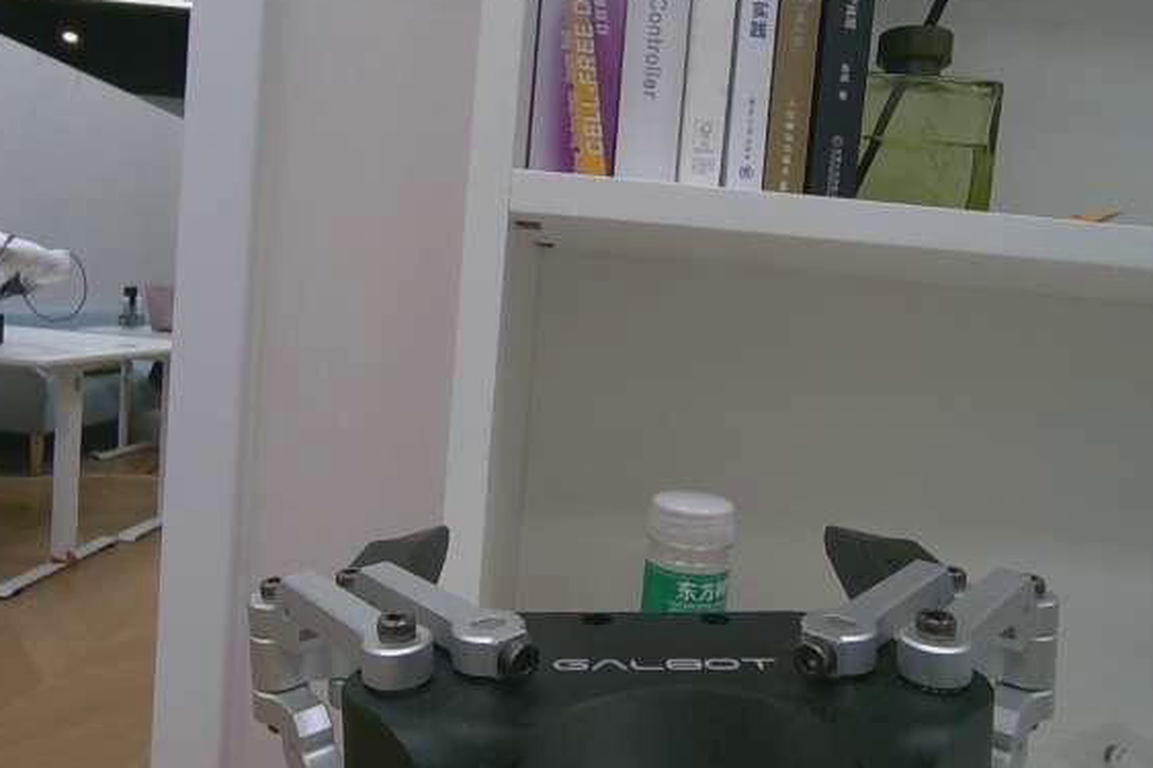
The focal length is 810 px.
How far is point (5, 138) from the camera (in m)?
3.874
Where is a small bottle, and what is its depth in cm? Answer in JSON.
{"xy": [691, 553], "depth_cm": 36.7}
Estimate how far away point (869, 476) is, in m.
0.588
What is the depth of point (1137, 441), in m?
0.588
